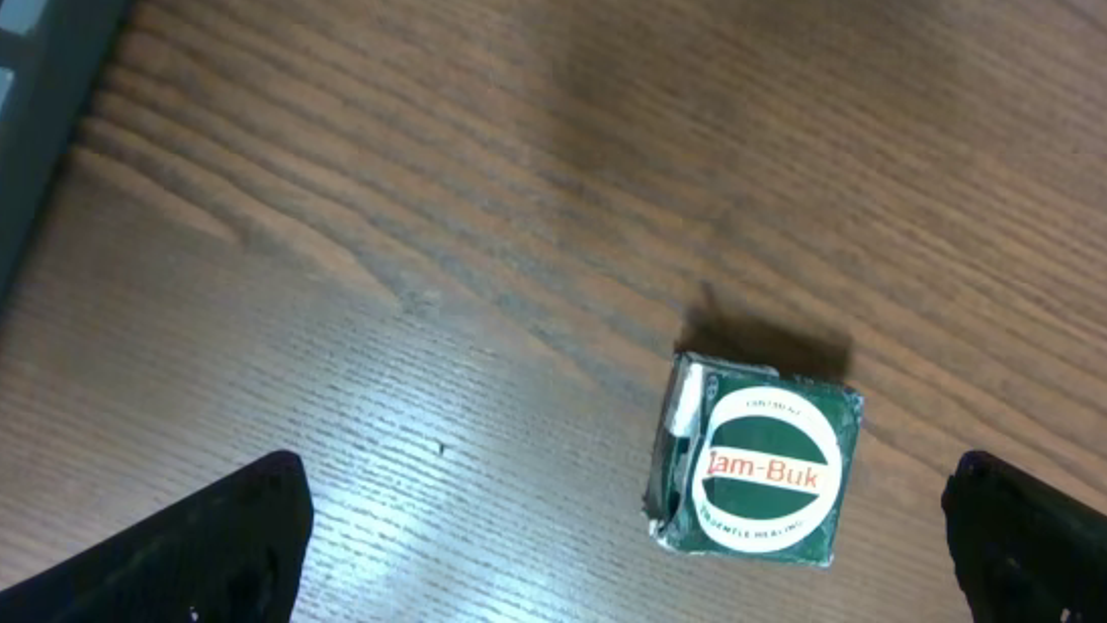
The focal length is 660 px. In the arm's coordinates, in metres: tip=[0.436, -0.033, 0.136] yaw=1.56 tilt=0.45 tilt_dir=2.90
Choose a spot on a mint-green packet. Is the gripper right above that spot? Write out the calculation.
Mint-green packet: at (759, 431)
Going straight down, the gripper lands at: (576, 344)
Error right in the image: about 0.059 m
Error up in the image: about -0.025 m
Image right, in the arm's axes = (cos(yaw), sin(yaw)) = (cos(1.56), sin(1.56)) = (0.011, 1.000)
Image up, in the arm's axes = (-sin(yaw), cos(yaw)) = (-1.000, 0.011)
Move = error right * image right + error up * image up = 0.059 * (0.011, 1.000) + (-0.025) * (-1.000, 0.011) = (0.026, 0.059) m
Goal = tip + move = (0.436, -0.033) + (0.026, 0.059) = (0.462, 0.026) m
Distance to move = sqrt(0.026^2 + 0.059^2) = 0.064 m
Lined up (within 0.02 m)? 0.064 >= 0.02, so no
